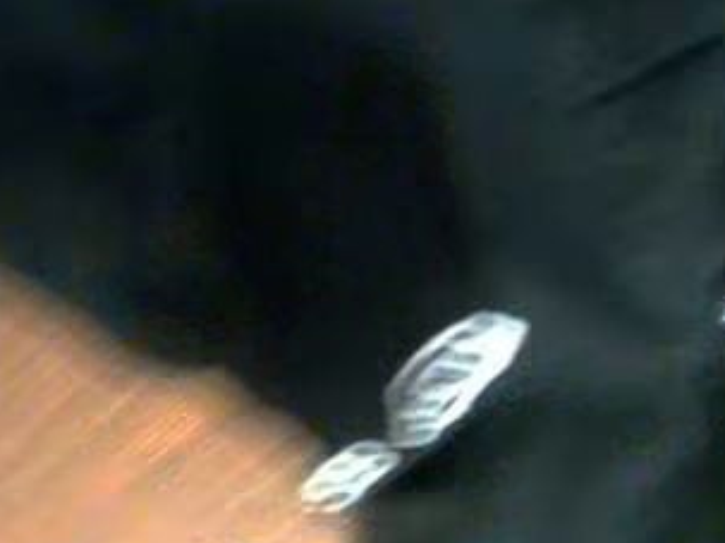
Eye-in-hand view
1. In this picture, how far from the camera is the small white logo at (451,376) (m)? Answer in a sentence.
The z-distance from the camera to the small white logo at (451,376) is 0.137 meters.
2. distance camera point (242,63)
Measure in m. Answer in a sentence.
Point (242,63) has a depth from the camera of 0.148 meters.
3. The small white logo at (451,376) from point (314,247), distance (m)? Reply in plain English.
Straight-line distance, the small white logo at (451,376) to point (314,247): 0.035 meters.
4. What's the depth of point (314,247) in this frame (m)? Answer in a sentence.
In camera coordinates, point (314,247) has a depth of 0.148 meters.
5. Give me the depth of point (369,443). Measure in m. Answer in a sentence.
Measured from the camera, point (369,443) is 0.142 meters away.
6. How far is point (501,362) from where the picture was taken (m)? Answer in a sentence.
In this image, the depth of point (501,362) is roughly 0.136 meters.
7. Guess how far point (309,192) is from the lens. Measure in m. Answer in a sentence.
Looking through the camera, point (309,192) is about 0.147 meters away.
